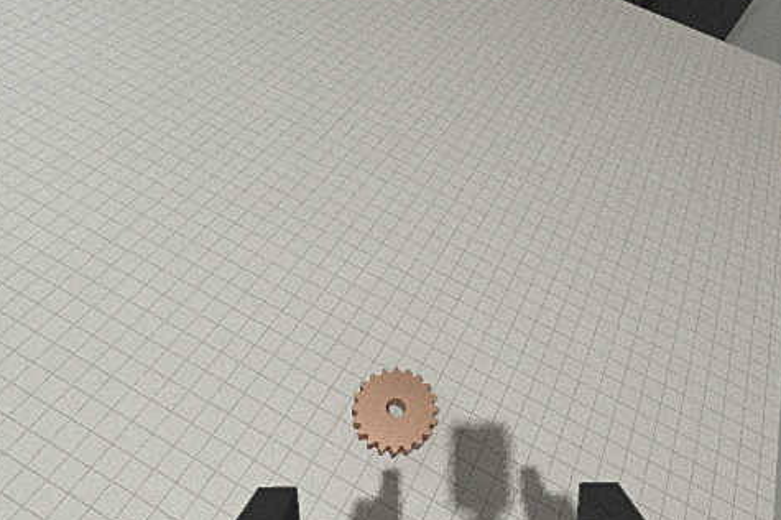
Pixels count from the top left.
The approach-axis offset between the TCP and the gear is 19.5 centimeters.
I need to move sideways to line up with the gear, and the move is 2.8 centimeters left.
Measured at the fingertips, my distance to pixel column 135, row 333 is 29.9 centimeters.
